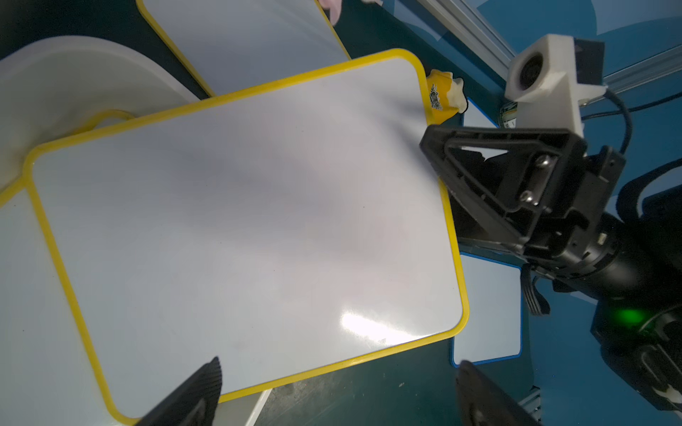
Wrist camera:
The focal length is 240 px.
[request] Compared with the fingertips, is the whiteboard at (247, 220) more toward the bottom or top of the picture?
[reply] Top
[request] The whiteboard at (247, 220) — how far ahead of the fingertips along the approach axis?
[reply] 9.6cm
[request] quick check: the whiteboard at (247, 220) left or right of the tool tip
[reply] Left
